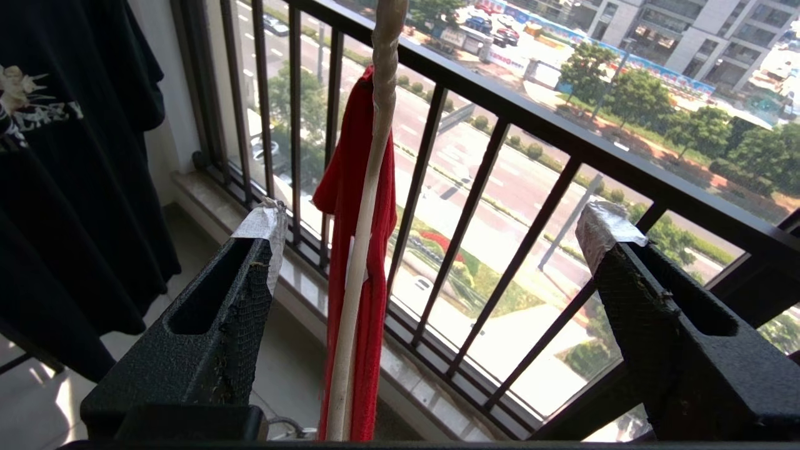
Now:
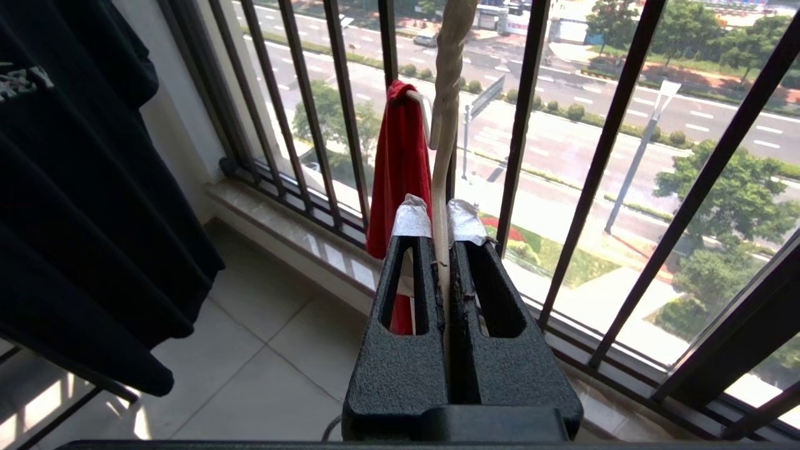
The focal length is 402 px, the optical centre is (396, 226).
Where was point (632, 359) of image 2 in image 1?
[518, 406]
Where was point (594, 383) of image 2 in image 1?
[485, 421]
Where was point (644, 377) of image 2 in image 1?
[525, 423]
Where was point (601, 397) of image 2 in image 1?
[489, 434]
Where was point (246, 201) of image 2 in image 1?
[212, 198]
